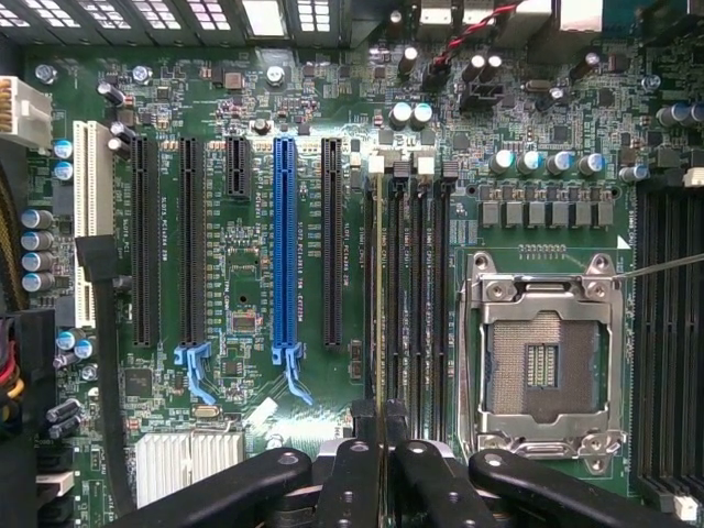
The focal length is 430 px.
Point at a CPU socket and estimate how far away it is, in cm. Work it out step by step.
Pixel: (548, 367)
Endpoints: (542, 458), (545, 274)
Apparent span = √((545 - 542)² + (458 - 274)²) = 184 px
Physical span ≈ 8.4 cm
Distance = focal length · physical span / apparent span = 430 · 8.4 / 184 = 19.6 cm
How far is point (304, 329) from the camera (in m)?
0.197
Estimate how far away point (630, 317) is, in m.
0.202
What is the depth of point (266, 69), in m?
0.195
